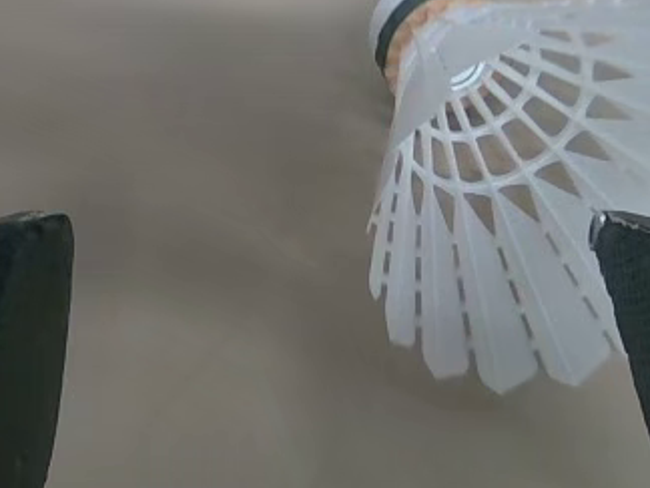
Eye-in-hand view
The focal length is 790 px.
How far back from the lens is the spot at pixel (500, 264)? Answer: That's 12.8 cm.
How far back from the lens is the spot at pixel (293, 454)? Answer: That's 11.9 cm.
How far back from the lens is the spot at pixel (514, 248)? Answer: That's 12.9 cm.
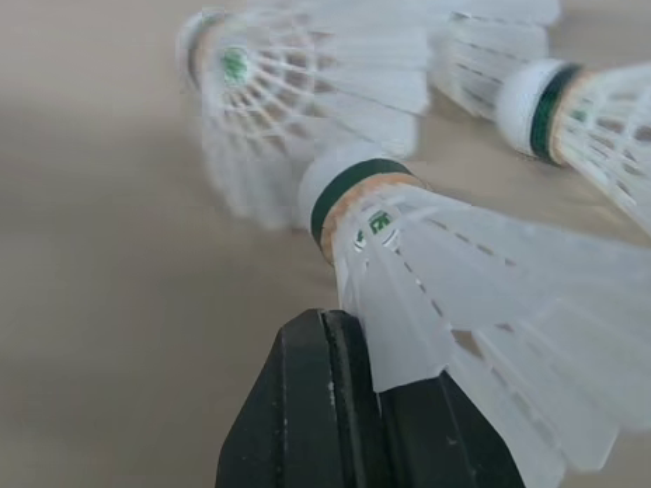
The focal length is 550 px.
How far back from the lens is the spot at pixel (376, 232)? Answer: That's 9.9 cm.
How far back from the lens is the spot at pixel (430, 419)? Answer: That's 6.3 cm.
How far back from the lens is the spot at pixel (514, 473)? Answer: That's 6.1 cm.
